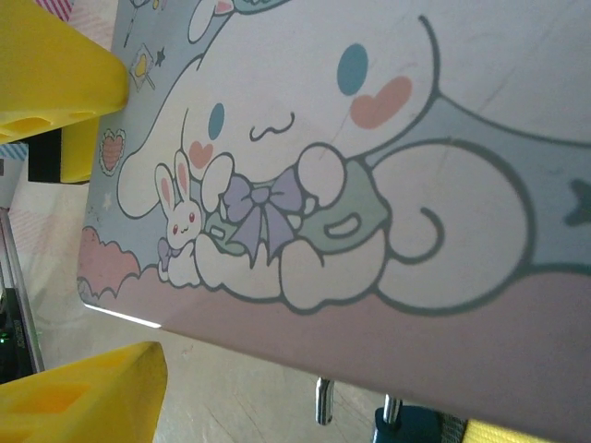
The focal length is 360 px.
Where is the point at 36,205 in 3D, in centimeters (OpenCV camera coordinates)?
(-32.5, -2.2, 45.9)

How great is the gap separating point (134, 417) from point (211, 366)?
0.107m

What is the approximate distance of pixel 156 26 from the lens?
0.106 m

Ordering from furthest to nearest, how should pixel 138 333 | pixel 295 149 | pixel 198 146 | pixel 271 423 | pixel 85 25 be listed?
pixel 85 25 > pixel 138 333 > pixel 271 423 > pixel 198 146 > pixel 295 149

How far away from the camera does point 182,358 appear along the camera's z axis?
19.9 cm

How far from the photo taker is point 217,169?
0.076 meters

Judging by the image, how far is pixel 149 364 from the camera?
0.279ft

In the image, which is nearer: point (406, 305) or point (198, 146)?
point (406, 305)

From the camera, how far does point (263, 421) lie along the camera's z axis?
0.502ft

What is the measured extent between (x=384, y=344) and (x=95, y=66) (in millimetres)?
110

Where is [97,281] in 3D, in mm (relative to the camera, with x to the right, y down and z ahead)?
(-58, 18, 107)

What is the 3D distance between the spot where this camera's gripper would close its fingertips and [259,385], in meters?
0.076

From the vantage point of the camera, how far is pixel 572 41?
37 millimetres

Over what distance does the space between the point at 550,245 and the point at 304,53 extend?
4.8 cm

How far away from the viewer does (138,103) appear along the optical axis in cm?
10.6

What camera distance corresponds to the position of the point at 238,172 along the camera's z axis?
71mm

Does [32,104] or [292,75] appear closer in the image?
[292,75]

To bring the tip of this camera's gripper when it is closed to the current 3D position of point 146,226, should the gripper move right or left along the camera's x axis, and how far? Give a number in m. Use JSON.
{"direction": "left", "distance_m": 0.038}

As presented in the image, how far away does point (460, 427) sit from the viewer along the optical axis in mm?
78

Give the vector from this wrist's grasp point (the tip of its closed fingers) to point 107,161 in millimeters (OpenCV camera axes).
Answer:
(-61, -55, 23)

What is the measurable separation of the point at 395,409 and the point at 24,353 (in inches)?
16.80

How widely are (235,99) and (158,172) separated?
31mm

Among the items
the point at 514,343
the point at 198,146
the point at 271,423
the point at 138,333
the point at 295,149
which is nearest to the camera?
the point at 514,343

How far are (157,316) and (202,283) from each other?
19mm

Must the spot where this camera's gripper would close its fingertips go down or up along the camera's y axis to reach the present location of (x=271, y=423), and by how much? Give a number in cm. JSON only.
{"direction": "down", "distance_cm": 4.8}

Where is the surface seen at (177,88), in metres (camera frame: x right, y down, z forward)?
(-0.029, -0.035, 0.093)

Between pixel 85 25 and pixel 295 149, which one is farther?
pixel 85 25
